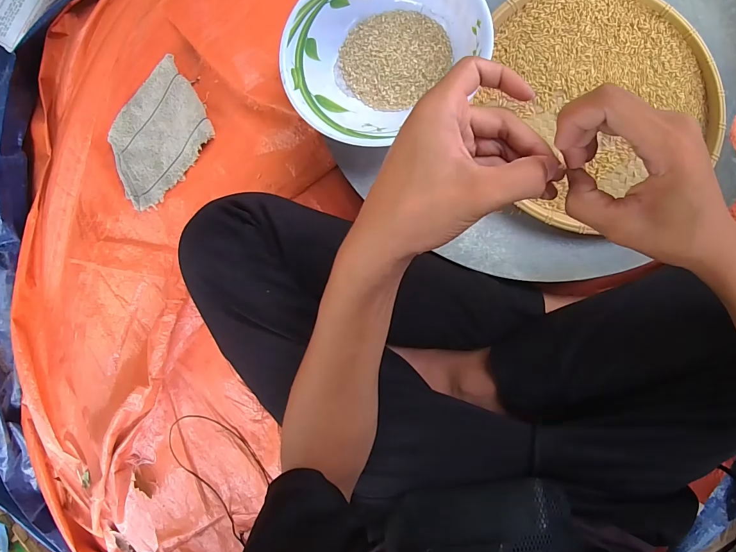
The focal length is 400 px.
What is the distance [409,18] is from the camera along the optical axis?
1.169ft

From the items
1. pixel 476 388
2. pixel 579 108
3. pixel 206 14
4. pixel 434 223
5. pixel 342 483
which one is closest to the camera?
pixel 579 108

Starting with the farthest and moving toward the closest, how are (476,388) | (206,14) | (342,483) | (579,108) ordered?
1. (206,14)
2. (476,388)
3. (342,483)
4. (579,108)

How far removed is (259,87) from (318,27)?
0.132 meters

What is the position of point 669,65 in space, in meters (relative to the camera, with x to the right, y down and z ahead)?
(0.279, -0.218, 0.263)

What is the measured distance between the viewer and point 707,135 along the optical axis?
0.267m

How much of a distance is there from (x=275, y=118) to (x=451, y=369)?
0.353m

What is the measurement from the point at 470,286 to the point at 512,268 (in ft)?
0.148

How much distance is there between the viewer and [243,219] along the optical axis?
0.344 m

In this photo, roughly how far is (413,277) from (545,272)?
13.0 cm

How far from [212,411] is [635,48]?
0.748m

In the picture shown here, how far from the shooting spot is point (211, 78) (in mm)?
471

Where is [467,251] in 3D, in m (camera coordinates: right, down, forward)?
(0.100, -0.025, 0.387)

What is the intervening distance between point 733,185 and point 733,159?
29mm

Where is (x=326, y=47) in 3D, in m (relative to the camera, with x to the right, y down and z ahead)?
(-0.058, -0.239, 0.370)

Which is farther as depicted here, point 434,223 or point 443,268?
point 443,268

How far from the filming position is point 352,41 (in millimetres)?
375

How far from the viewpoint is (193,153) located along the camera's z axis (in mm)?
479

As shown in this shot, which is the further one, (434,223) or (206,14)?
(206,14)

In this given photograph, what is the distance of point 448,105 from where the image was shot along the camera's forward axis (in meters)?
0.196

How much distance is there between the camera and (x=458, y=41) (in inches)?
13.45

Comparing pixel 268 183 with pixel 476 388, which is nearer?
pixel 476 388

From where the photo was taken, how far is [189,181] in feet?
1.631
